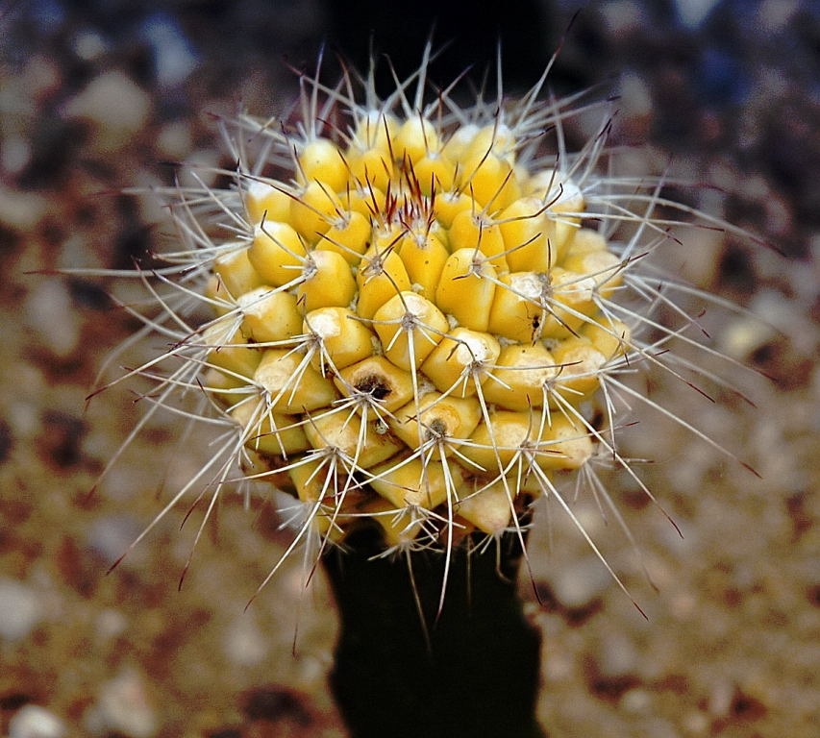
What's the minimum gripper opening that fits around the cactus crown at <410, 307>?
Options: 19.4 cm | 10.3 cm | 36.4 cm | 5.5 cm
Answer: 5.5 cm
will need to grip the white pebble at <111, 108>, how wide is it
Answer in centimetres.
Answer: 1.3 cm
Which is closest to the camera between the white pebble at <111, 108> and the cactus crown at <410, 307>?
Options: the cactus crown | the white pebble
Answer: the cactus crown
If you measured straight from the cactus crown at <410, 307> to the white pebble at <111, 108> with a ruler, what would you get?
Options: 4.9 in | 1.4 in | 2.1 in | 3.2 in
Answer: 4.9 in
